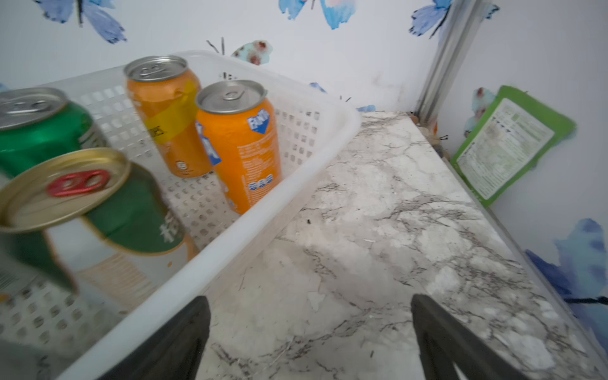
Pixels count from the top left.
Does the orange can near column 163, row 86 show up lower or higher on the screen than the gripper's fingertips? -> Higher
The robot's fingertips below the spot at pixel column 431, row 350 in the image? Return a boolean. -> False
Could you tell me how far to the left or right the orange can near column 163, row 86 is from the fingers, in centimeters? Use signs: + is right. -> -13.0
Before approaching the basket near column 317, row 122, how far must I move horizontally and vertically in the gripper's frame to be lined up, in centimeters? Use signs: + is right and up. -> 1.1, 4.7
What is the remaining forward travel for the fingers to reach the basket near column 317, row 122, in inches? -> 6.4
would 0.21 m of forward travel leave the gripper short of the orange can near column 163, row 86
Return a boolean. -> False
